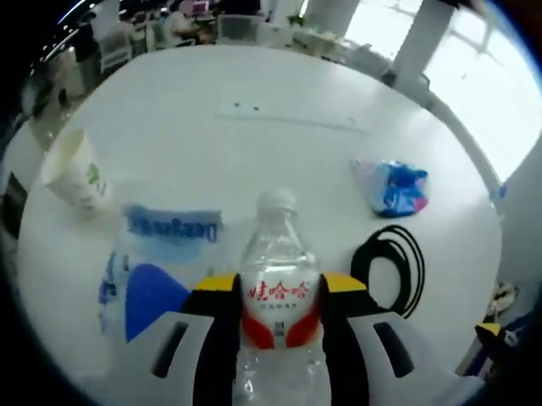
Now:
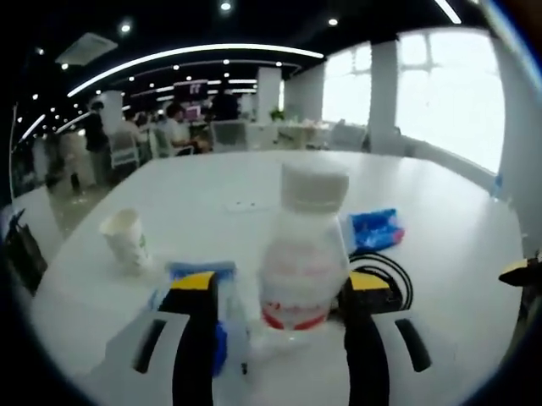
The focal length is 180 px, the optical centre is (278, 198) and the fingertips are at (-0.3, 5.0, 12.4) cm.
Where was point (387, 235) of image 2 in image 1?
[411, 199]
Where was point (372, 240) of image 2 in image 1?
[398, 202]
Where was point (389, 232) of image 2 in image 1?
[413, 195]
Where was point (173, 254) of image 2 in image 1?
[138, 182]
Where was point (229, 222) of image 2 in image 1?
[219, 130]
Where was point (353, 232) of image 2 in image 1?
[384, 185]
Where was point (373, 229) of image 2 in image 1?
[400, 187]
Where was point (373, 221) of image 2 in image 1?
[404, 178]
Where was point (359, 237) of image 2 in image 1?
[388, 194]
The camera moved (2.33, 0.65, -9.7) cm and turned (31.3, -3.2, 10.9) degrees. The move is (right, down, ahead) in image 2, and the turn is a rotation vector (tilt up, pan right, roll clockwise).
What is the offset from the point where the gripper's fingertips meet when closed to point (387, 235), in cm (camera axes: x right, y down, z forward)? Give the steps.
Match in image 1: (411, 199)
Lens distortion: too large to triangulate
Estimated depth ≈ 27.9 cm
Right of the camera ≈ 19.9 cm
Down from the camera ≈ 6.9 cm
Offset = (right, down, depth) - fingertips = (19.9, 6.9, 27.9) - (-0.3, 5.0, 12.4) = (20.2, 1.9, 15.5) cm
If I closed now, would that point be between the fingertips? no
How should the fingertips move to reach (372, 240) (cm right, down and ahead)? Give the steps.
Match in image 1: (398, 202)
Lens distortion: too large to triangulate
Estimated depth ≈ 26.7 cm
Right of the camera ≈ 15.8 cm
Down from the camera ≈ 7.2 cm
Offset = (right, down, depth) - fingertips = (15.8, 7.2, 26.7) - (-0.3, 5.0, 12.4) = (16.1, 2.2, 14.3) cm
If I closed now, would that point be between the fingertips? no
